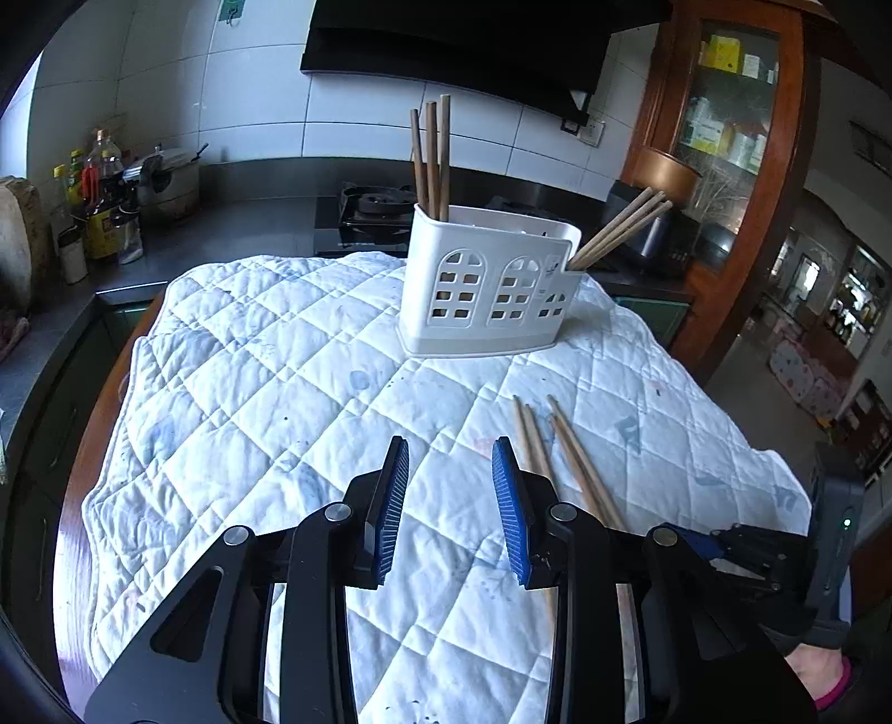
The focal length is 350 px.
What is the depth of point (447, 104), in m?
0.20
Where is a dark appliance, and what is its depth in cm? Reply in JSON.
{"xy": [661, 250], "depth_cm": 83.8}
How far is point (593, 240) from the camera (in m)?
0.31
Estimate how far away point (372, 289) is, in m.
0.44
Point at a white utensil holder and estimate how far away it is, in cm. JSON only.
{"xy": [490, 285], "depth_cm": 31.8}
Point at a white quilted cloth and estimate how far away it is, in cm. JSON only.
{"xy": [274, 383], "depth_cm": 28.3}
